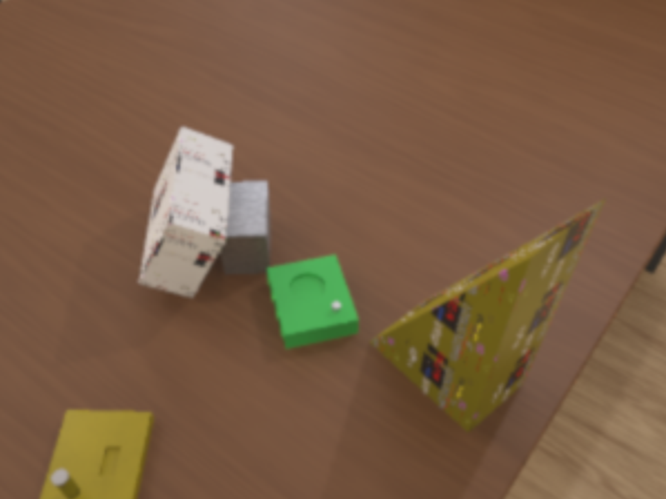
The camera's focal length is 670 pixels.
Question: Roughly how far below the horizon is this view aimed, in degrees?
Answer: 48°

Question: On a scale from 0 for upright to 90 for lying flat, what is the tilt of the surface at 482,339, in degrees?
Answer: 0°

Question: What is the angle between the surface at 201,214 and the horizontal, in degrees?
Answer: 28°

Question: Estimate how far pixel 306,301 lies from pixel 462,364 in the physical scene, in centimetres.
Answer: 14cm

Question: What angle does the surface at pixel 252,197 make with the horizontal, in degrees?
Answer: 0°

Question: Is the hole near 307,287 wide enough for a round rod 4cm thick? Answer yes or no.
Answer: No

